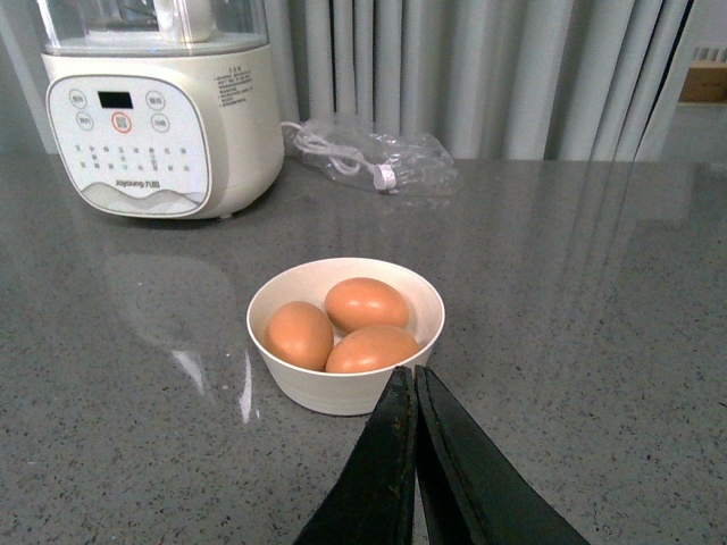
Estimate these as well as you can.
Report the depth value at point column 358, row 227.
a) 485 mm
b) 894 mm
a
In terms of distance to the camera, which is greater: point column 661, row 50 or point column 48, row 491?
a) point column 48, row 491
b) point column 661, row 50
b
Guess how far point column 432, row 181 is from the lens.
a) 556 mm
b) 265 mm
a
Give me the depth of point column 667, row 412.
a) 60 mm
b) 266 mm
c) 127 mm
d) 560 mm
b
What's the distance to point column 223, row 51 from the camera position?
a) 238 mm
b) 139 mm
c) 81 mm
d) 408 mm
d
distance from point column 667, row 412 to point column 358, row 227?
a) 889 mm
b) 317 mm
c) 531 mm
b
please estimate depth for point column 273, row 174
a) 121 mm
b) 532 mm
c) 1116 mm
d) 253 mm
b
